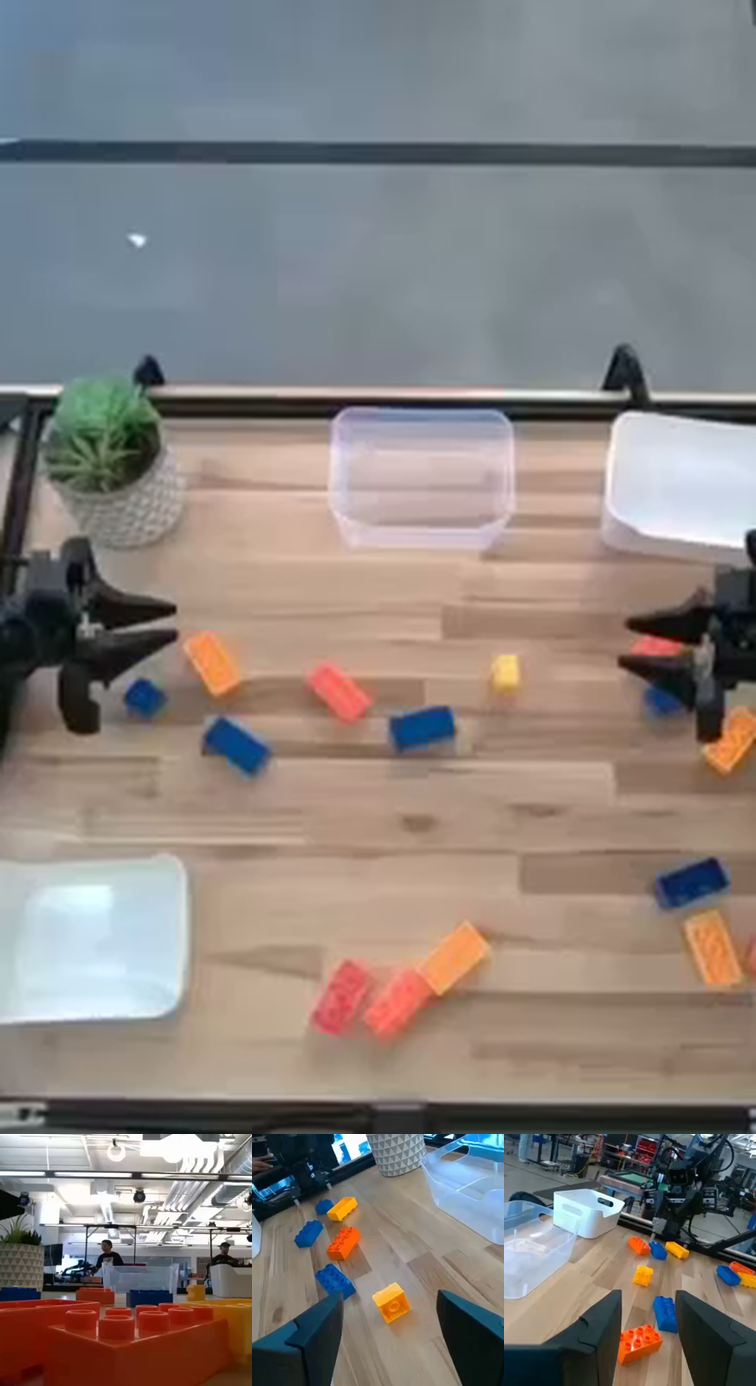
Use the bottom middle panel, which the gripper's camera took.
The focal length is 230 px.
Question: if the hand moves 0.075 m straight ahead, does it still fall short of the yellow block located at (x=392, y=1302)
Answer in JSON.
Answer: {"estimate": true}

Question: Where is the yellow block located at (x=392, y=1302) vertically relative to where my hand is pointing, in the wrist camera image in m? Answer in JSON. Count up as positive.
Answer: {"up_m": -0.07}

